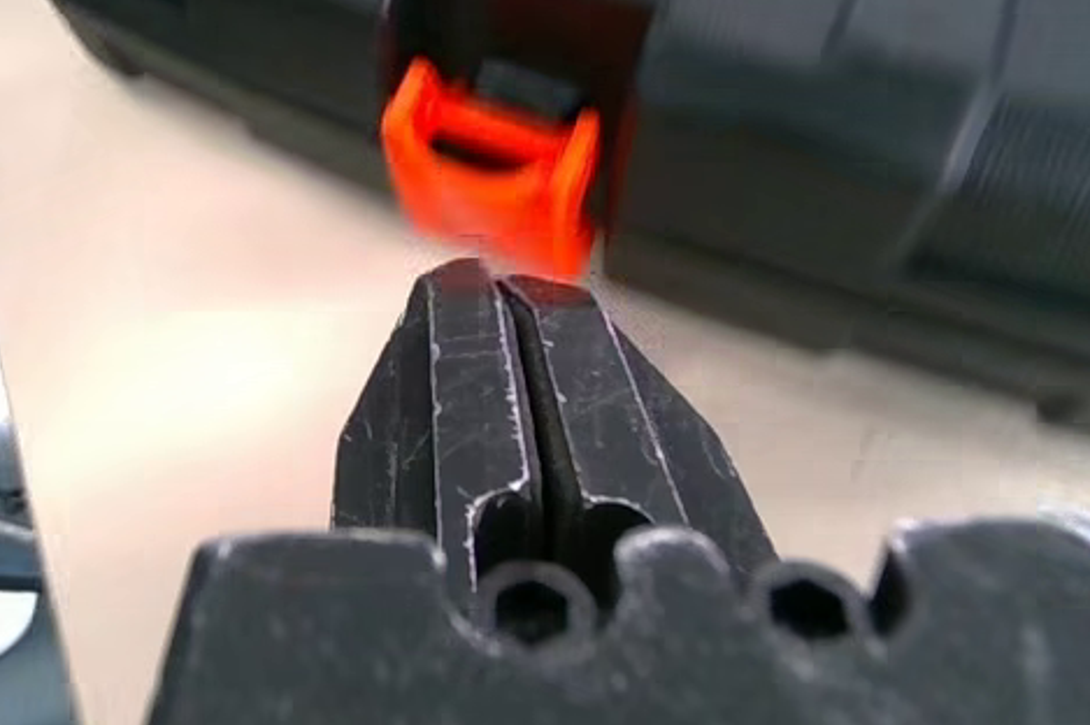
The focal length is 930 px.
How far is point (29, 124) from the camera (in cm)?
21.1
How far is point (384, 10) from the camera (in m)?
0.133
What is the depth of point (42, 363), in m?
0.179
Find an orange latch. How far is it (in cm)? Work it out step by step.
Pixel: (491, 175)
Endpoints: (382, 136), (584, 198)
Size in the image = sqrt((584 - 382)^2 + (198 - 136)^2) = 211 px
True size ≈ 3.0 cm
Distance = focal length * true size / size in the image = 930 * 3.0 / 211 = 13.2 cm
